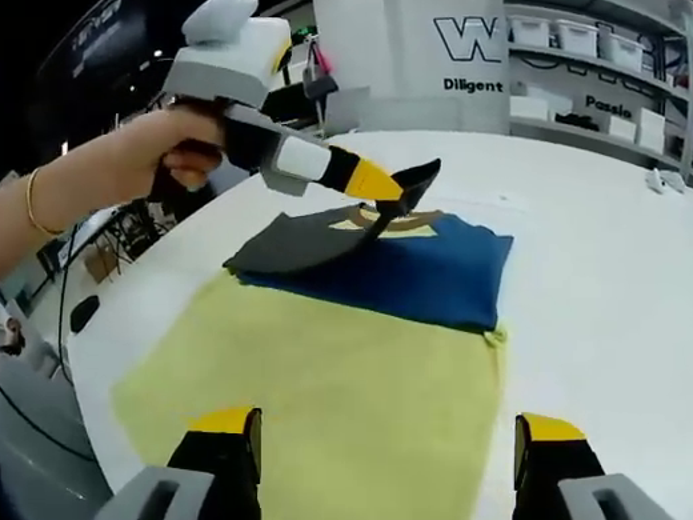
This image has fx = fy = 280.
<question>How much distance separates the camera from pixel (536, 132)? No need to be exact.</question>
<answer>Roughly 1.75 metres</answer>
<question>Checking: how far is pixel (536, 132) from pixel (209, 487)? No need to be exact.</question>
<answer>Roughly 2.57 metres</answer>
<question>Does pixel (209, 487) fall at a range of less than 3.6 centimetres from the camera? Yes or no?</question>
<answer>No</answer>
